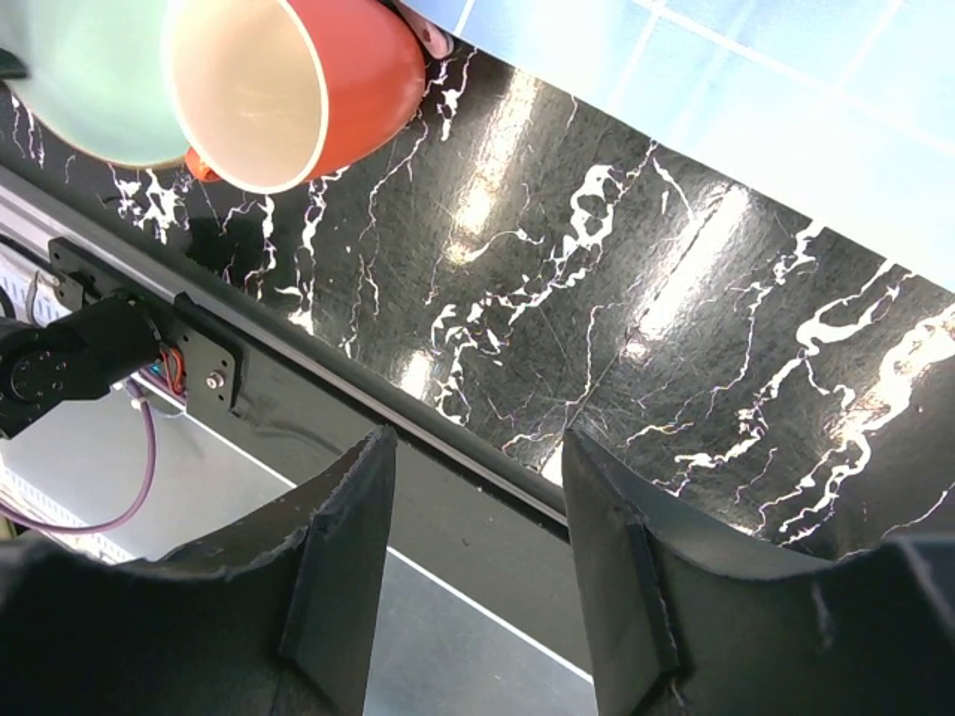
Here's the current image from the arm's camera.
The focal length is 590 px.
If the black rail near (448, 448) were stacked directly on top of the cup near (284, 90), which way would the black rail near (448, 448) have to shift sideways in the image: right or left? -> Left.
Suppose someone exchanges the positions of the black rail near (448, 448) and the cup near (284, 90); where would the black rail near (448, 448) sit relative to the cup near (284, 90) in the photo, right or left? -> Left.
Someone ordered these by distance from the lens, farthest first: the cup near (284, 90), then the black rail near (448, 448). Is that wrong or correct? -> Wrong.
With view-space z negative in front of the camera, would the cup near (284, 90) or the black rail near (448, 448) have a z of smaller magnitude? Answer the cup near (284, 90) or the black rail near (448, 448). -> The cup.
